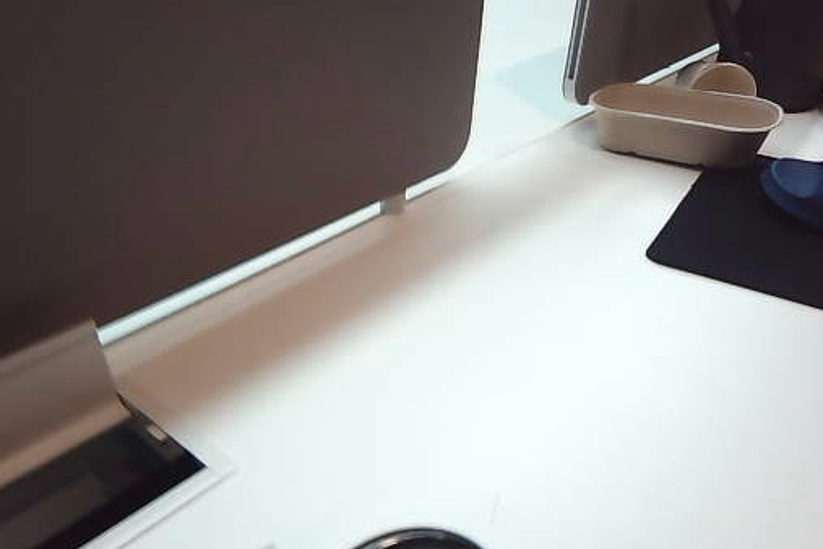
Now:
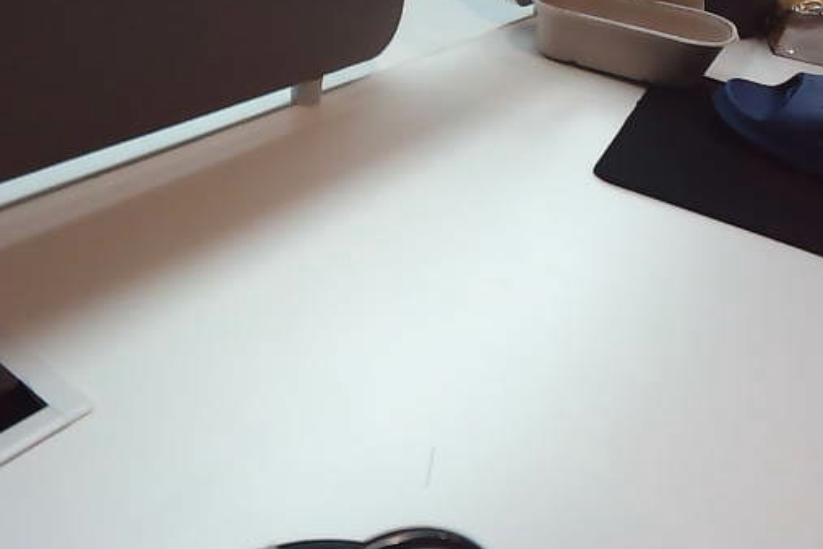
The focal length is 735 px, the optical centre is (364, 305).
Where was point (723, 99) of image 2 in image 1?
[769, 179]
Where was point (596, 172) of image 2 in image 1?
[648, 255]
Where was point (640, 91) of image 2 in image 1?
[695, 175]
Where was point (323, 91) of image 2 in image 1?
[407, 201]
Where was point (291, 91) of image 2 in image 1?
[380, 205]
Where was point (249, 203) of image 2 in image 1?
[348, 302]
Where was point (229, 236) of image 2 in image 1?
[333, 330]
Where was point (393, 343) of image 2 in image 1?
[465, 411]
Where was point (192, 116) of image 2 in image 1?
[301, 234]
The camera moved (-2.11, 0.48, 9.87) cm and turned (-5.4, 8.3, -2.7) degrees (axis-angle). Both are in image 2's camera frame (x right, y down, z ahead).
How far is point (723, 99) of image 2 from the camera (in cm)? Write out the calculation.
Same point in image 1: (769, 179)
Lens distortion: small
Corrected for the turn = (769, 179) rotated by (5.4, -8.3, 2.7) degrees = (652, 133)
Parallax in x = 652 - 723 = -71 px
Pixels from centre = 652 - 364 = 288 px
Depth = (focal length · move right - pixels from centre · move ahead) / parallax = (735 · (-2.11) - 288 · 9.87) / (-71) = (-1550.85 - 2842.56) / (-71) = -4393.41 / (-71) = 61.9 cm
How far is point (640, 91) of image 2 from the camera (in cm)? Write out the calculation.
Same point in image 1: (695, 175)
Lens distortion: small
Corrected for the turn = (695, 175) rotated by (5.4, -8.3, 2.7) degrees = (586, 124)
Parallax in x = 586 - 640 = -54 px
Pixels from centre = 586 - 364 = 222 px
Depth = (focal length · move right - pixels from centre · move ahead) / parallax = (735 · (-2.11) - 222 · 9.87) / (-54) = (-1550.85 - 2191.14) / (-54) = -3741.99 / (-54) = 69.3 cm
